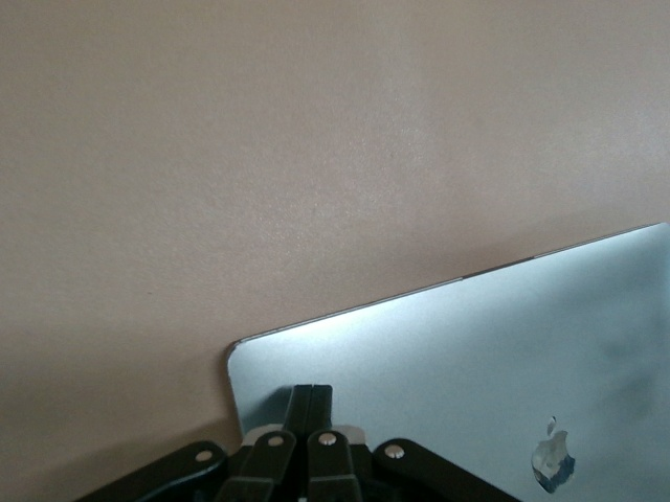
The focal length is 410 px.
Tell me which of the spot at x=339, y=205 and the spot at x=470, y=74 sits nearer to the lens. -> the spot at x=339, y=205
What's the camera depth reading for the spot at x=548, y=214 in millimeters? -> approximately 243 mm
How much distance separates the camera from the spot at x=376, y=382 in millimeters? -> approximately 188 mm
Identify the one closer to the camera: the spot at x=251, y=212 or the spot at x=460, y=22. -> the spot at x=251, y=212
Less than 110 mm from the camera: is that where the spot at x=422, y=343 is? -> no
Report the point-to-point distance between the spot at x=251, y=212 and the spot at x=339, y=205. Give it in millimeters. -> approximately 42 mm
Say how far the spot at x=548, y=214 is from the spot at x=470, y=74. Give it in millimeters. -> approximately 95 mm
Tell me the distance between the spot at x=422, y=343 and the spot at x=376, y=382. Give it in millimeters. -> approximately 30 mm
